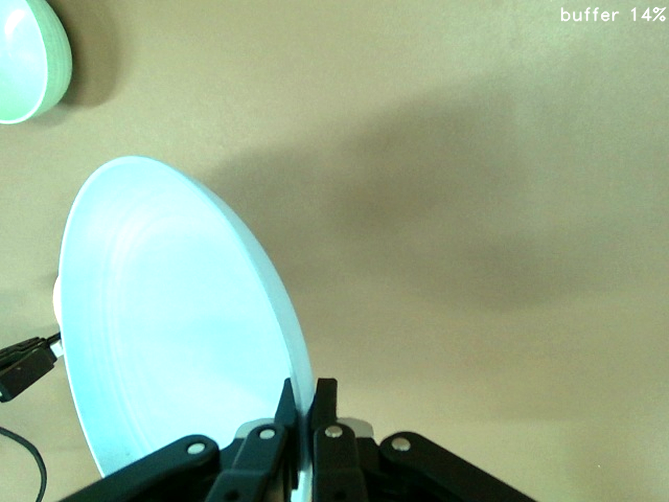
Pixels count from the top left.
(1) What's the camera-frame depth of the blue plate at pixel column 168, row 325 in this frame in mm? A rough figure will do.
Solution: 221
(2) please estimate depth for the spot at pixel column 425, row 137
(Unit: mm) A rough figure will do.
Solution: 347
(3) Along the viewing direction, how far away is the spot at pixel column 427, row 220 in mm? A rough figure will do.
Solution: 374
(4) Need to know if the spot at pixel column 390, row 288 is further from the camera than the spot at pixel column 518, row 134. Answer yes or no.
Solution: yes
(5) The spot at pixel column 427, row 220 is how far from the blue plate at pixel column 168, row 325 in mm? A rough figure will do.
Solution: 243
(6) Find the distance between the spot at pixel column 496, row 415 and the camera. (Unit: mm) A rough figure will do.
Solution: 437
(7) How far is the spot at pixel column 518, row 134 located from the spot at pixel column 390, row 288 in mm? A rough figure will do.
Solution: 183
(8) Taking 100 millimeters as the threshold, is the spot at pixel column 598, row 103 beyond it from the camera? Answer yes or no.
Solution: yes
